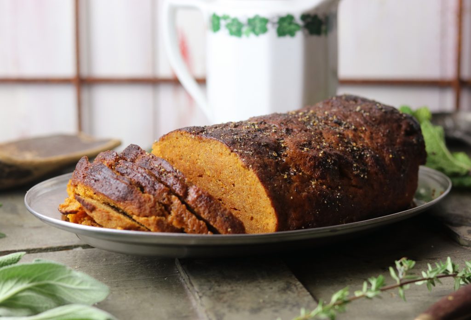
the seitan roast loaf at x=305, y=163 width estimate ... 92mm.
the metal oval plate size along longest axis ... 288mm.
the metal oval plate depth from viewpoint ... 566mm.
